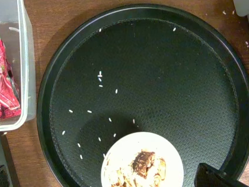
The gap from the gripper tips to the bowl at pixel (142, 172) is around 21.4 centimetres.
